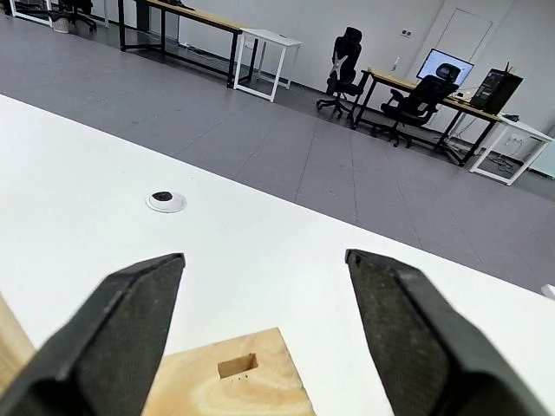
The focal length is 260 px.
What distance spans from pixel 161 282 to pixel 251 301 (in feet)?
0.761

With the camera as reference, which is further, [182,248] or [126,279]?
[182,248]

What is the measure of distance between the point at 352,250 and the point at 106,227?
13.19 inches

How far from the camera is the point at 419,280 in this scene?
0.068 metres

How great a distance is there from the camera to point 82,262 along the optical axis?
290 mm

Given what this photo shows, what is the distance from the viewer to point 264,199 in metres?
0.448

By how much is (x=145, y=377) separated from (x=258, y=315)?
0.748 feet

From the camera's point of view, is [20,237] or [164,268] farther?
[20,237]

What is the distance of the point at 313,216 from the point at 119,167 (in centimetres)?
32.5

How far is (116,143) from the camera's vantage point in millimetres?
469

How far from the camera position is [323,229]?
1.409ft

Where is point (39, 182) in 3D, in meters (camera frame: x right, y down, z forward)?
(-0.325, -0.061, 0.361)

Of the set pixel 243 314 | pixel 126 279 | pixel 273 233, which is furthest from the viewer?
pixel 273 233

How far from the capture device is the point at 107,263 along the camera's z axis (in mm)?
294

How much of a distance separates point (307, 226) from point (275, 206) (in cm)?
6.4

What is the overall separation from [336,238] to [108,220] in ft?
1.062

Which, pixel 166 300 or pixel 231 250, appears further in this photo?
pixel 231 250

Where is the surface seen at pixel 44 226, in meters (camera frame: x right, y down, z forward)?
(-0.274, 0.000, 0.312)

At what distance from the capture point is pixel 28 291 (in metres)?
0.253

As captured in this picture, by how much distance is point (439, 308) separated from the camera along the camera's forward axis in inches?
2.38

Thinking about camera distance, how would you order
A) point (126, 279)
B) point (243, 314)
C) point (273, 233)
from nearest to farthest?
point (126, 279) < point (243, 314) < point (273, 233)

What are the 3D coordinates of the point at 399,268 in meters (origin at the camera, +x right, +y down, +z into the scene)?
(0.034, 0.011, 0.072)

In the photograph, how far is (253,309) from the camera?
295mm
